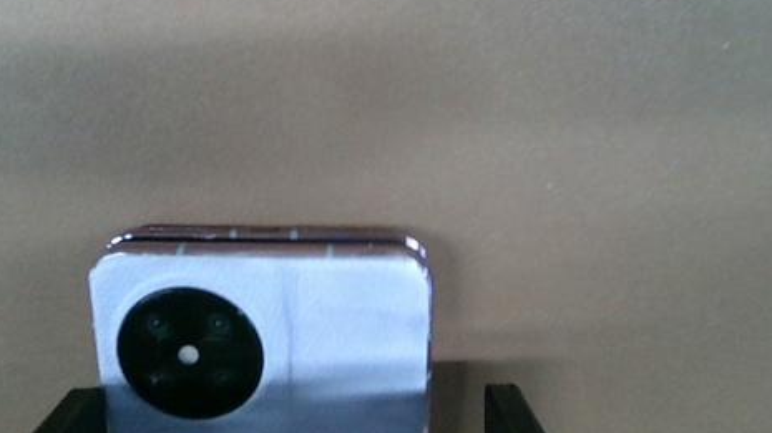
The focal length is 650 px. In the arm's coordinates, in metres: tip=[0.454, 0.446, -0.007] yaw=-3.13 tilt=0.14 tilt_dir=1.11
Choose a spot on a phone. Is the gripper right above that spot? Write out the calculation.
Phone: at (261, 403)
Spot straight below the gripper: (296, 397)
Error right in the picture: about -0.005 m
Error up in the picture: about 0.013 m
Picture right, in the arm's axes = (cos(yaw), sin(yaw)) = (cos(-3.13), sin(-3.13)) = (-1.000, -0.012)
Picture up, in the arm's axes = (-sin(yaw), cos(yaw)) = (0.012, -1.000)
Move = error right * picture right + error up * picture up = -0.005 * (-1.000, -0.012) + 0.013 * (0.012, -1.000) = (0.005, -0.013) m
Goal = tip + move = (0.454, 0.446) + (0.005, -0.013) = (0.459, 0.433) m
Length of the move = sqrt(0.005^2 + (-0.013)^2) = 0.014 m
Lined up (within 0.02 m)? 0.014 < 0.02, so yes
